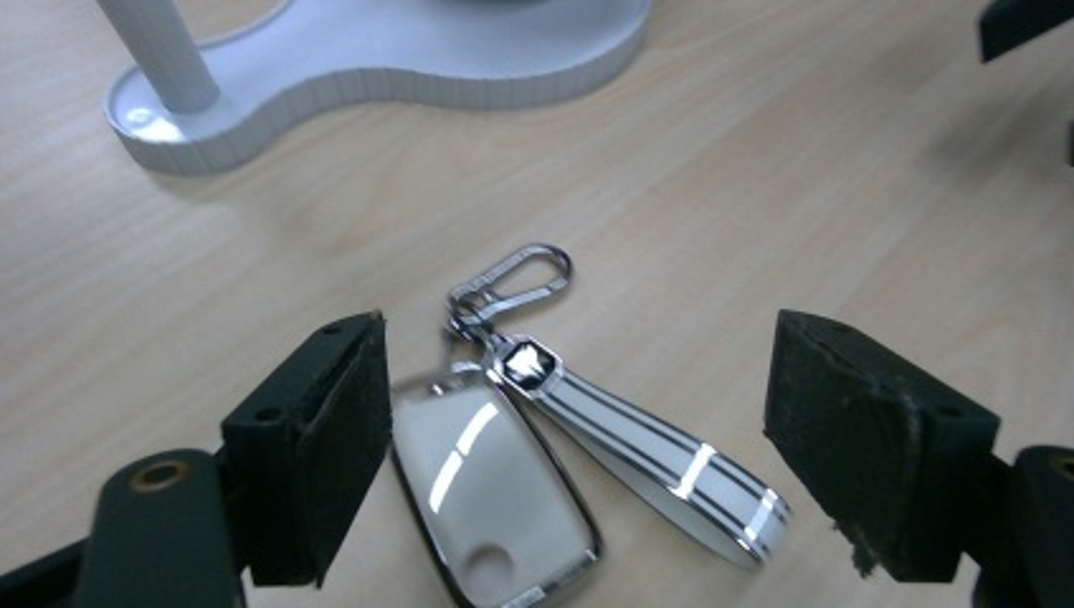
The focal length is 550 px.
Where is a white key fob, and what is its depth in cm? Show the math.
Pixel: (512, 538)
Edges: (416, 518), (552, 457)
Size in pixels = √((552 − 416)² + (518 − 457)²) = 149 px
Real size ≈ 3.9 cm
Distance from the camera = focal length × real size ÷ size in pixels = 550 × 3.9 ÷ 149 = 14.4 cm
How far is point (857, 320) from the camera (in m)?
0.193
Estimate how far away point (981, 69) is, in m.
0.276
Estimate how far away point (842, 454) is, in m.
0.078
